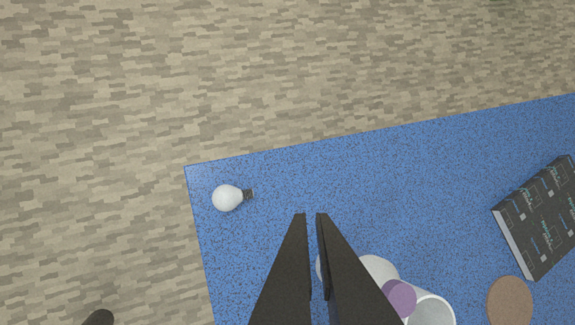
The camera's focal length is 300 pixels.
Depth estimate for the bulb at (x=230, y=197), please. Answer: Approximately 0.337 m.
how far away is the coaster at (x=508, y=302) from the book at (x=540, y=218) Answer: Close to 0.144 m.
Estimate the distance from the camera to the coaster at (x=508, y=302). Answer: Depth: 0.462 m.
what is distance of the book at (x=540, y=218) to the camera Answer: The depth is 0.481 m.
I want to know how far pixel (x=340, y=175) is from the bulb at (x=230, y=197). Answer: About 0.158 m.
Determine whether pixel (x=215, y=11) or pixel (x=550, y=193) is closer to the camera. Answer: Pixel (x=550, y=193) is nearer.
Need the closer of pixel (x=104, y=309) and pixel (x=524, y=21) to the camera. Answer: It's pixel (x=104, y=309).
Which is further into the scene, pixel (x=340, y=175) or pixel (x=350, y=70)? Answer: I think pixel (x=350, y=70).
